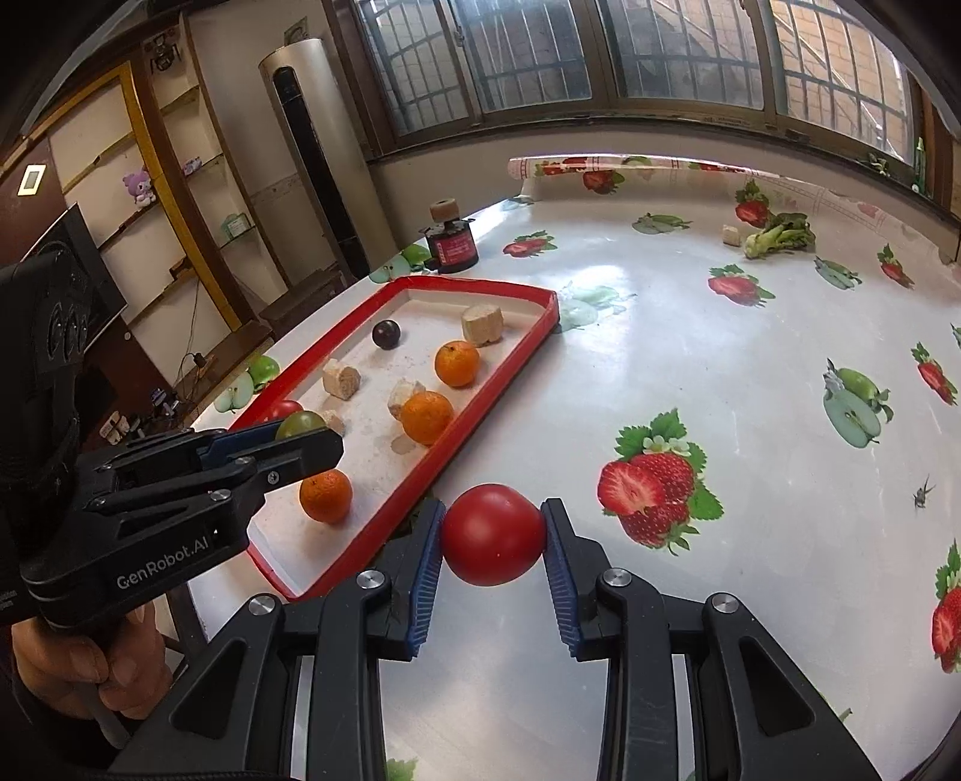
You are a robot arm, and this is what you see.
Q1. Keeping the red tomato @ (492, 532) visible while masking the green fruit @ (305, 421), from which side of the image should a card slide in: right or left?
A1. left

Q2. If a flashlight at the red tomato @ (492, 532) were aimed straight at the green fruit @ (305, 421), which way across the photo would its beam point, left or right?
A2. left

